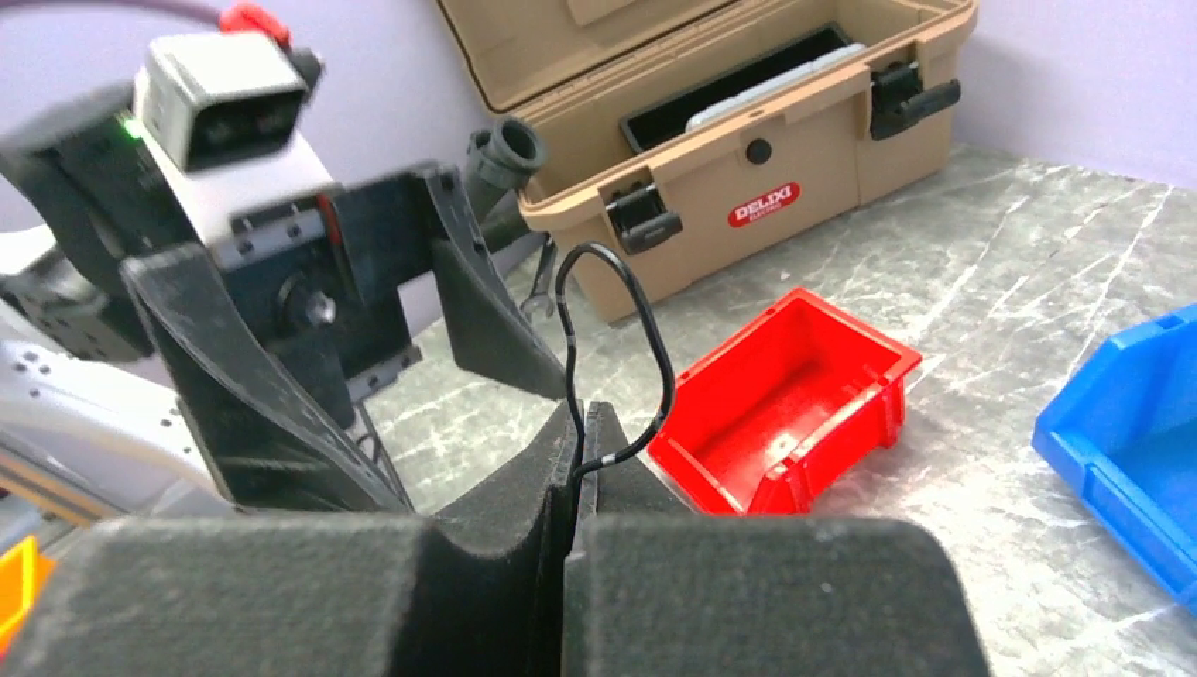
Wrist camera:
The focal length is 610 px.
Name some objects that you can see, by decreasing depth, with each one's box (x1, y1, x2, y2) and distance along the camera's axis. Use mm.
tan tool case: [438, 0, 977, 300]; 540 mm
red plastic bin: [649, 289, 922, 515]; 518 mm
blue plastic bin: [1033, 305, 1197, 615]; 390 mm

